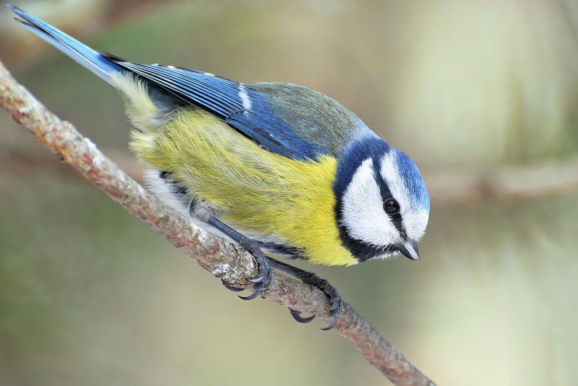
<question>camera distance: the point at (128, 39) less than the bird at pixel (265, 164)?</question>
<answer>no</answer>
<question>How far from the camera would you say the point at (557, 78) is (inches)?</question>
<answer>7.8</answer>
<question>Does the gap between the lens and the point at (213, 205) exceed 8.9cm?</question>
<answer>yes</answer>
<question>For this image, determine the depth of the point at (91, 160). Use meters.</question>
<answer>0.111</answer>
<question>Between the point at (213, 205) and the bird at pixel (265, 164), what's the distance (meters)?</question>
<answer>0.015</answer>
